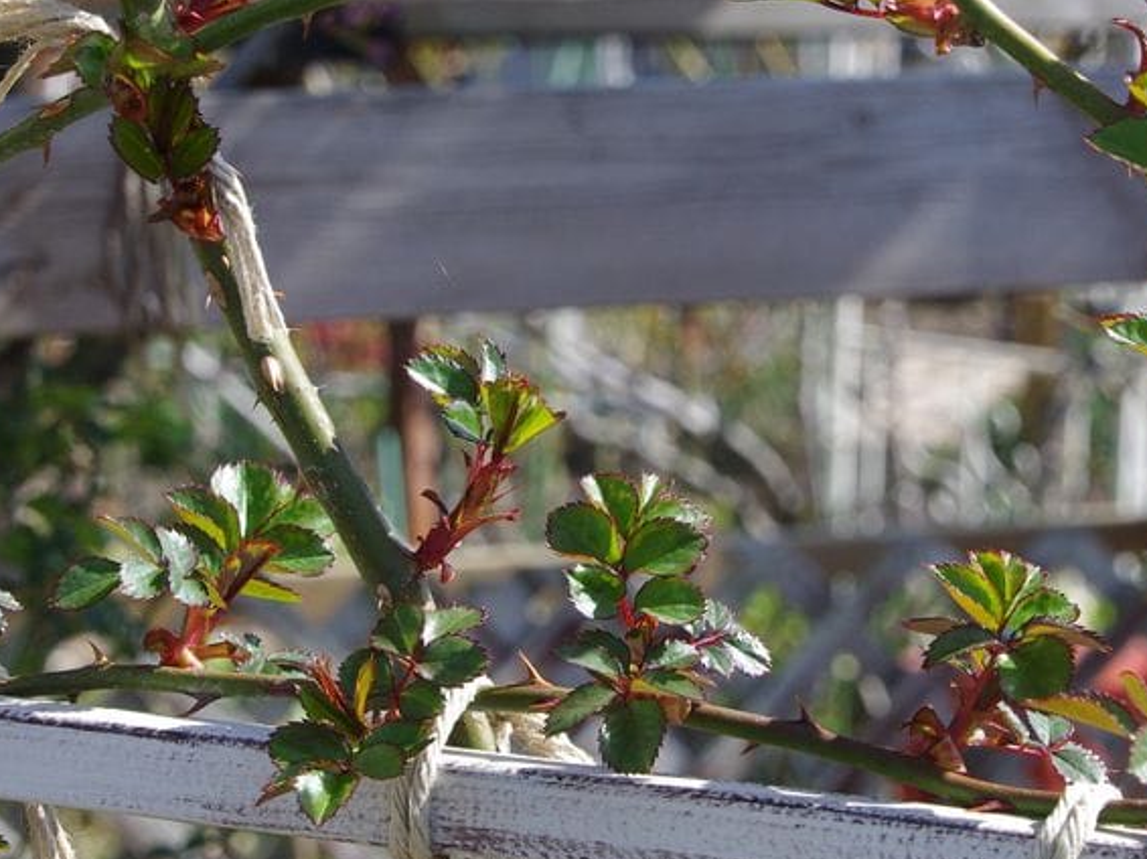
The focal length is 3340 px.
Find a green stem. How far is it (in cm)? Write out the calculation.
Location: (296, 389)
Edge pixels: (213, 167), (394, 600)
Size in pixels = √((394 − 213)² + (600 − 167)²) = 469 px
Actual size ≈ 11.8 cm
Distance = focal length × actual size ÷ size in pixels = 3340 × 11.8 ÷ 469 = 84.0 cm
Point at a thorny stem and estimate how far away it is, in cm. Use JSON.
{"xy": [704, 724], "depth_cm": 82.4}
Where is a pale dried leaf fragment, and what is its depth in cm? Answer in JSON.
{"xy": [11, 29], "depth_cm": 81.3}
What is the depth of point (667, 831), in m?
0.793
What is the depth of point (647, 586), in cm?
80.4
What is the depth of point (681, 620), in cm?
79.9
